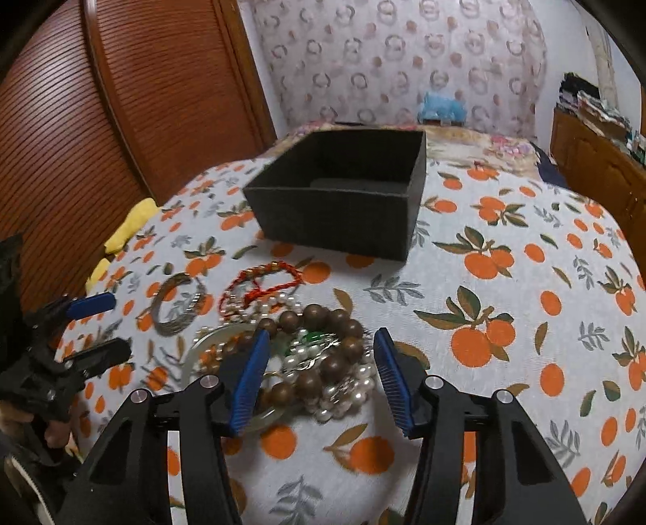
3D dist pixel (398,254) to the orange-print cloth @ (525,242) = 0.119 m
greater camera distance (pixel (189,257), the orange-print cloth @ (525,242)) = Pixel (189,257)
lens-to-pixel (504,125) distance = 1.262 m
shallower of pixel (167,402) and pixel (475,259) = Pixel (167,402)
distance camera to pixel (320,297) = 0.170 m
